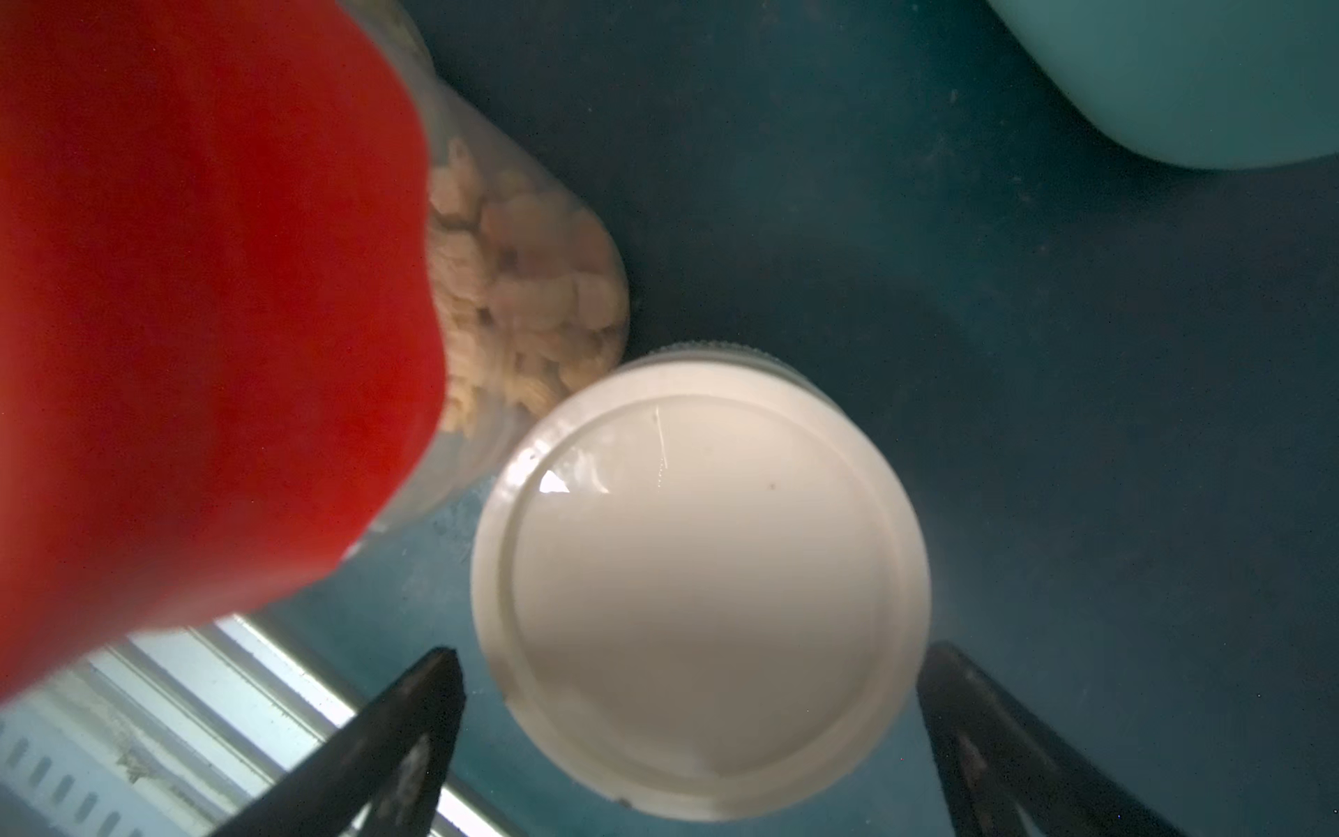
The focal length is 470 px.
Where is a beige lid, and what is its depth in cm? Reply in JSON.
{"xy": [702, 580], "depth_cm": 8.0}
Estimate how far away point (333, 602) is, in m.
0.173
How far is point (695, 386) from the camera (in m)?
0.074
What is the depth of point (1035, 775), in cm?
6.6
